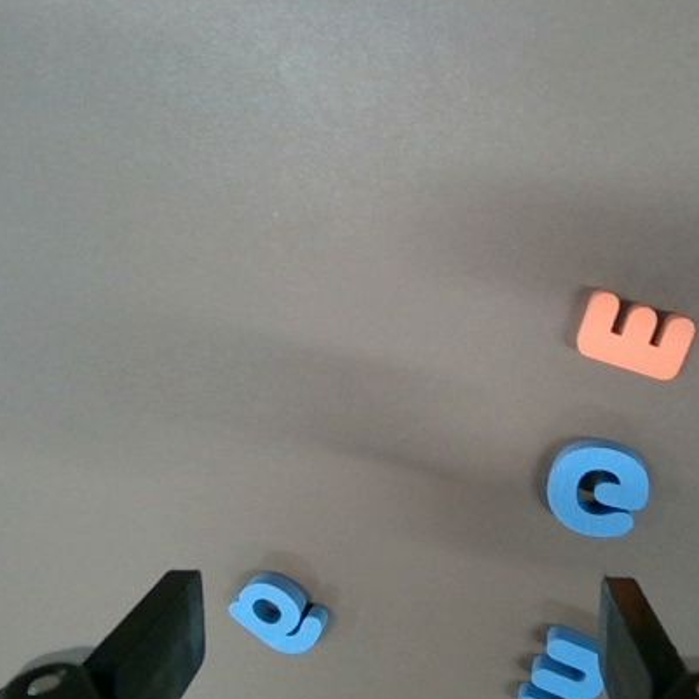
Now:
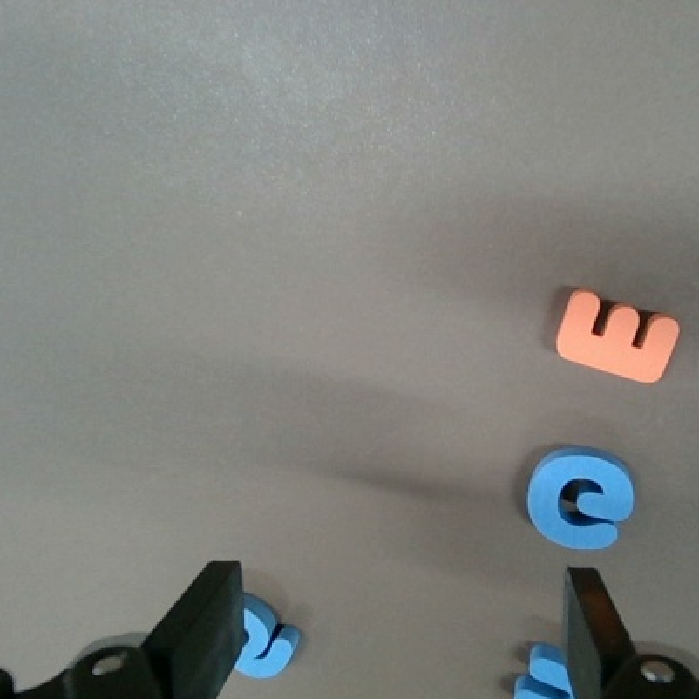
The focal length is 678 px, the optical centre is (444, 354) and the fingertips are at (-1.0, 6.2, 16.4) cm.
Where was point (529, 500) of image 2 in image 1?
[548, 488]
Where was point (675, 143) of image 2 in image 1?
[694, 151]
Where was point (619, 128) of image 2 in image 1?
[640, 136]
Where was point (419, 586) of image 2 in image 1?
[441, 568]
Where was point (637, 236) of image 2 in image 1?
[656, 239]
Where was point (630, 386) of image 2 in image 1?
[647, 382]
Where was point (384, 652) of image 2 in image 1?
[408, 631]
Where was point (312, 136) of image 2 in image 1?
[333, 129]
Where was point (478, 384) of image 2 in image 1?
[501, 378]
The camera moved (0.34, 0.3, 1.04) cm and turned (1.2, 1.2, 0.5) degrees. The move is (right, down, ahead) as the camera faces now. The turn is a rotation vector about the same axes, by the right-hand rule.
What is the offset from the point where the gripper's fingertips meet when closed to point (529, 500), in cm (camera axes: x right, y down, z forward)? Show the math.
In image 1: (548, 488)
Lens distortion: small
Corrected for the turn = (548, 488) rotated by (-1.2, -1.2, -0.5) degrees = (535, 502)
Disparity in x = 535 - 529 = 6 px, too small to triangulate
Estimated depth ~ 20.9 cm
Right of the camera = (x - centre x) * depth / focal length = (529 - 444) * 20.9 / 678 = 2.6 cm
Down from the camera = (y - centre y) * depth / focal length = (500 - 354) * 20.9 / 678 = 4.5 cm
From the fingertips = (right, down, depth) - fingertips = (2.6, 4.5, 20.9) - (-1.0, 6.2, 16.4) = (3.6, -1.7, 4.5) cm
Between the fingers? no
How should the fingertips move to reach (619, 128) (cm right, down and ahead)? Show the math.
In image 1: (640, 136)
Lens distortion: small
Corrected for the turn = (640, 136) rotated by (-1.2, -1.2, -0.5) degrees = (622, 151)
Disparity in y = 151 - 128 = 23 px
Pixels from centre = 151 - 354 = -203 px
Depth = (focal length * move down - pixels from centre * move ahead) / disparity = (678 * 0.3 - (-203) * 1.04) / 23 = (203.4 - (-211.12)) / 23 = 414.52 / 23 = 18.0 cm
Right of the camera = (x - centre x) * depth / focal length = (619 - 444) * 18.0 / 678 = 4.6 cm
Down from the camera = (y - centre y) * depth / focal length = (128 - 354) * 18.0 / 678 = -6.0 cm
From the fingertips = (right, down, depth) - fingertips = (4.6, -6.0, 18.0) - (-1.0, 6.2, 16.4) = (5.6, -12.2, 1.6) cm
Between the fingers? no
